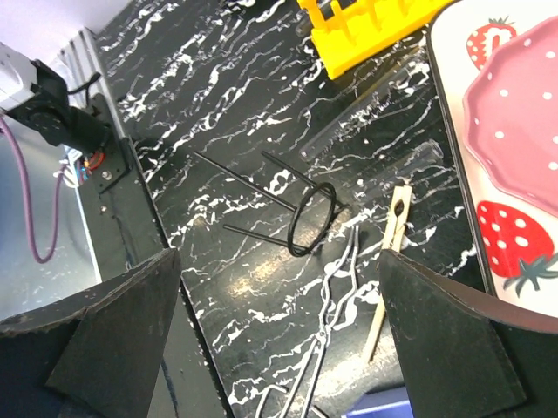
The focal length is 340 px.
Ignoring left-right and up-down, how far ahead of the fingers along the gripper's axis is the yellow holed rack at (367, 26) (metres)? Approx. 0.355 m.
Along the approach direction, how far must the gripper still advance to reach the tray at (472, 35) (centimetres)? Approx. 29.9 cm.
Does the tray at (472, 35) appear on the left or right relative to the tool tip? Right.
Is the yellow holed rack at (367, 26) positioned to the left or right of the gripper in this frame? Right.
